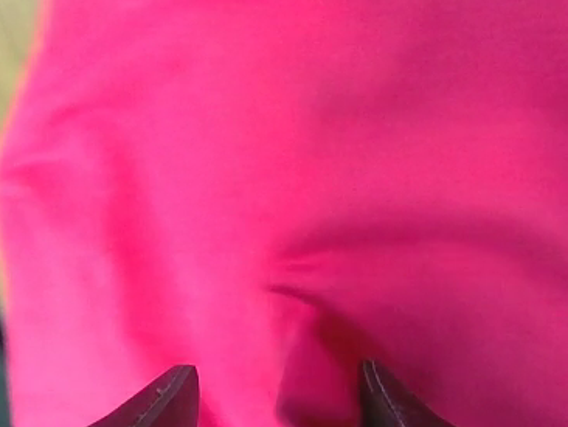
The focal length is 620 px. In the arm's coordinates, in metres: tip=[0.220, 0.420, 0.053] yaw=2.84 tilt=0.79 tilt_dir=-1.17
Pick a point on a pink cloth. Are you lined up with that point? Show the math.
Pink cloth: pixel (472, 152)
Going straight down, the gripper lands at: (287, 368)
Gap right in the image ≈ 0.039 m
Gap up in the image ≈ 0.053 m
Image right, in the arm's axes = (cos(yaw), sin(yaw)) = (cos(2.84), sin(2.84)) = (-0.955, 0.297)
Image up, in the arm's axes = (-sin(yaw), cos(yaw)) = (-0.297, -0.955)
Move = gap right × image right + gap up × image up = 0.039 × (-0.955, 0.297) + 0.053 × (-0.297, -0.955) = (-0.053, -0.039) m
New position = tip + move = (0.220, 0.420) + (-0.053, -0.039) = (0.167, 0.381) m
Distance to move = √((-0.053)² + (-0.039)²) = 0.066 m
Lined up (within 0.02 m)? 0.066 ≥ 0.02, so no
